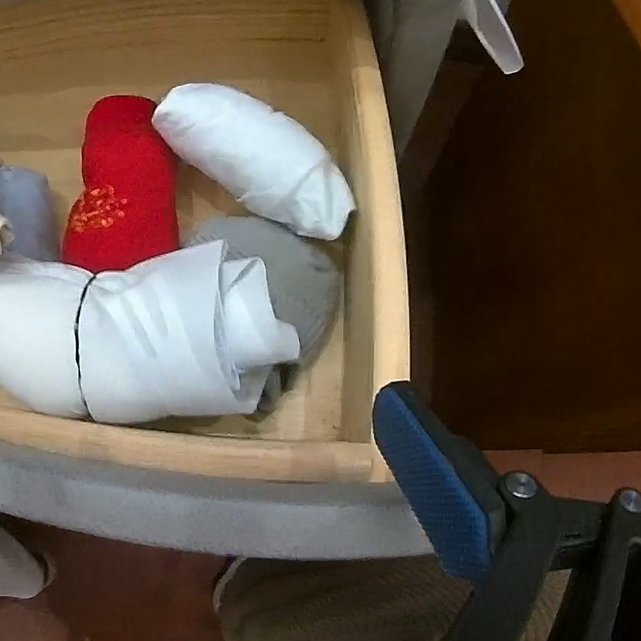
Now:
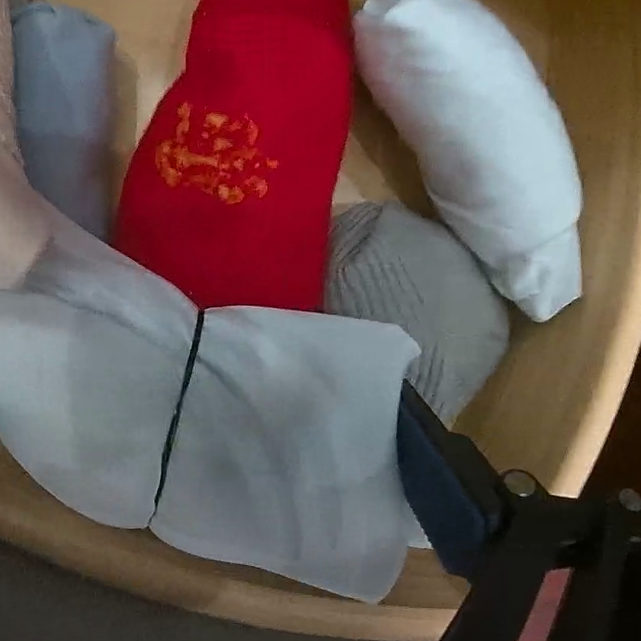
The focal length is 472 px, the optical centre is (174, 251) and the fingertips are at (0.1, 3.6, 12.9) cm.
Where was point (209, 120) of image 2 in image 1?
[91, 194]
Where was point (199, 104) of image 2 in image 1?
[86, 190]
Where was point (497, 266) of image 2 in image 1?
[289, 220]
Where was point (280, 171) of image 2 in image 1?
[129, 203]
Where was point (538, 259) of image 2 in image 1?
[302, 197]
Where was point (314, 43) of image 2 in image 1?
[139, 141]
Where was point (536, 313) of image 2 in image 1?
[327, 233]
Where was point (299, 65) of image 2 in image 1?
[131, 156]
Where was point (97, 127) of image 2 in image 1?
[43, 221]
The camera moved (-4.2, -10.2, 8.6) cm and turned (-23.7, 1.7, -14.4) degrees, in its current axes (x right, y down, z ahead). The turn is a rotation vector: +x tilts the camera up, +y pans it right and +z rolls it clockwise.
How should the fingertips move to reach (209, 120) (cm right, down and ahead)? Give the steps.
Same point in image 1: (91, 194)
Lens distortion: small
Without the rotation = (91, 194) rotated by (23.7, -1.7, 14.4) degrees = (109, -53)
Shift in y = -53 - 120 = -173 px
Pixels from centre = -53 - 251 = -304 px
Depth = (focal length × move down - pixels from centre × move ahead) / shift = (472 × (-10.2) - (-304) × 8.6) / (-173) = (-4814.4 - (-2614.4)) / (-173) = -2200 / (-173) = 12.7 cm
Right of the camera ≈ 1.0 cm
Down from the camera ≈ -3.7 cm
Offset = (right, down, depth) - fingertips = (1.0, -3.7, 12.7) - (0.1, 3.6, 12.9) = (0.9, -7.3, -0.2) cm
Between the fingers? no
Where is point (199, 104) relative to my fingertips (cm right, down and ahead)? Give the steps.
Same point in image 1: (86, 190)
Lens distortion: small
Without the rotation = (86, 190) rotated by (23.7, -1.7, 14.4) degrees = (104, -60)
Shift in y = -60 - 104 = -164 px
Pixels from centre = -60 - 251 = -311 px
Depth = (focal length × move down - pixels from centre × move ahead) / shift = (472 × (-10.2) - (-311) × 8.6) / (-164) = (-4814.4 - (-2674.6)) / (-164) = -2139.8 / (-164) = 13.0 cm
Right of the camera ≈ 0.7 cm
Down from the camera ≈ -4.2 cm
Offset = (right, down, depth) - fingertips = (0.7, -4.2, 13.0) - (0.1, 3.6, 12.9) = (0.6, -7.8, 0.1) cm
Between the fingers? no
